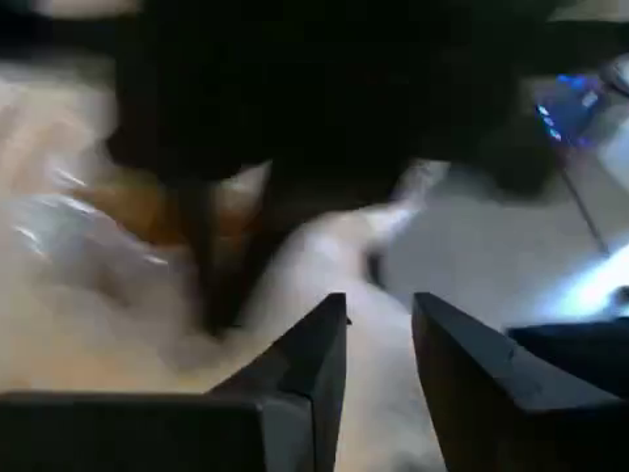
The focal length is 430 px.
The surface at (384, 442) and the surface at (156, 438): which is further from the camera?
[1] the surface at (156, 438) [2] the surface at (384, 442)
[2]

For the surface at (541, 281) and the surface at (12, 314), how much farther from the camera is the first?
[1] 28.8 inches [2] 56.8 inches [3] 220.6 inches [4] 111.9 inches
[2]

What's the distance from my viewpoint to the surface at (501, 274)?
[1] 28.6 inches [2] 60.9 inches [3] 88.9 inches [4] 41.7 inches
[2]

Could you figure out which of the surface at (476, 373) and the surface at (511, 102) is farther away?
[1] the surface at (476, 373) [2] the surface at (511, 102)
[2]

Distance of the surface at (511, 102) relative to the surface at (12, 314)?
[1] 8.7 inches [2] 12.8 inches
[1]

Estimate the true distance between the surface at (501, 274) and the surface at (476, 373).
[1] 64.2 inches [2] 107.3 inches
[1]

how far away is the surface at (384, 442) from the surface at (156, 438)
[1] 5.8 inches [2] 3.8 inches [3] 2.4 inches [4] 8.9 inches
[4]

